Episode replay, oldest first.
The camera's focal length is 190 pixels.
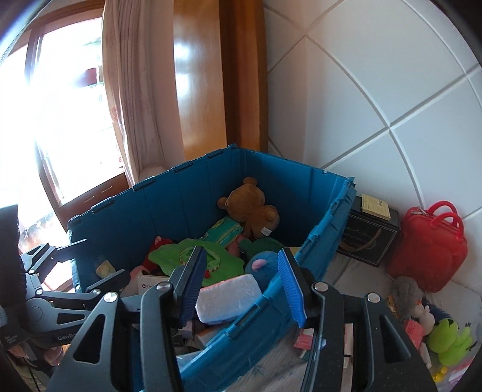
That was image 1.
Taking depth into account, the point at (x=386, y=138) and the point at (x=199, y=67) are 715 millimeters apart.
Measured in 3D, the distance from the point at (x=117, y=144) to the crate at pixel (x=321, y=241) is 1303 millimeters.
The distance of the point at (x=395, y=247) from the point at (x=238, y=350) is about 569 millimeters.
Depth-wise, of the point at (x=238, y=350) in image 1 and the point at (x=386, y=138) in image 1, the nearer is the point at (x=238, y=350) in image 1.
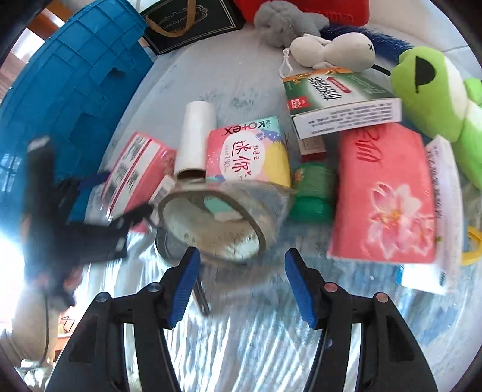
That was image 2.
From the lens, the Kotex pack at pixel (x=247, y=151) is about 152 millimeters away.
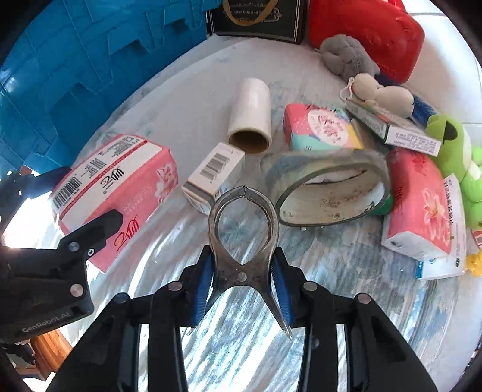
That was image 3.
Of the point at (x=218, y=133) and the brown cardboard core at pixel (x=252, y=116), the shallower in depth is the brown cardboard core at pixel (x=252, y=116).
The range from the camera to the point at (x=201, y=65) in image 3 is 283 millimeters.
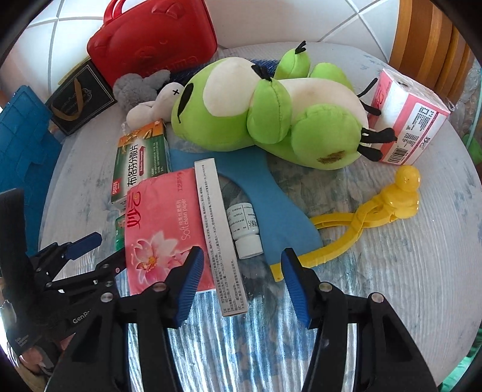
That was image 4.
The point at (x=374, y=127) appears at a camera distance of 161 millimeters.
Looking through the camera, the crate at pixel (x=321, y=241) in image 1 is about 242 millimeters away.
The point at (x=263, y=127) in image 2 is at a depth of 154 millimeters.
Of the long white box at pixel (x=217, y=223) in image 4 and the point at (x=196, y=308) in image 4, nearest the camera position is the long white box at pixel (x=217, y=223) in image 4.
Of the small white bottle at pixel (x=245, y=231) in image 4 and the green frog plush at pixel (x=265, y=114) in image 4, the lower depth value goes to the green frog plush.
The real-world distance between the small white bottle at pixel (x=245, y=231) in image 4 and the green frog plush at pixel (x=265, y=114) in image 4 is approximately 103 millimeters.
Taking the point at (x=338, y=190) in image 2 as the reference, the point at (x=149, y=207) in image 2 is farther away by 44 millimeters.
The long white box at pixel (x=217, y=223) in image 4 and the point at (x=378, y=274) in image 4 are 176 millimeters apart.
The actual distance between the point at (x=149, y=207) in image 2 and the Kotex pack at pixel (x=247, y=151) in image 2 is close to 115 millimeters.
